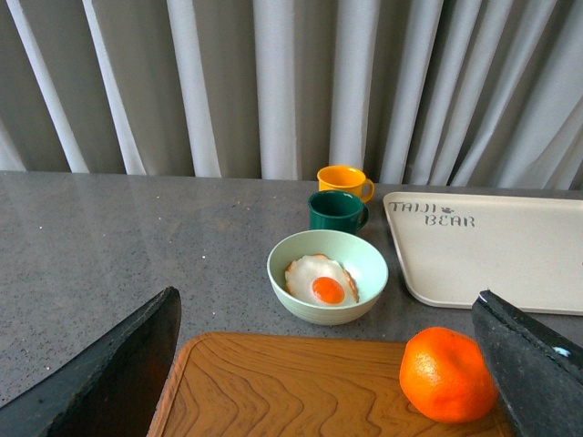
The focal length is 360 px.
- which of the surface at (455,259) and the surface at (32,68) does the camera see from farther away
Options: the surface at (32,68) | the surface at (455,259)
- the surface at (32,68)
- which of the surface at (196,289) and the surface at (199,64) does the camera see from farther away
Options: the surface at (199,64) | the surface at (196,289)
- the surface at (199,64)
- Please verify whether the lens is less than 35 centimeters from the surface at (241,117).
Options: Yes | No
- No
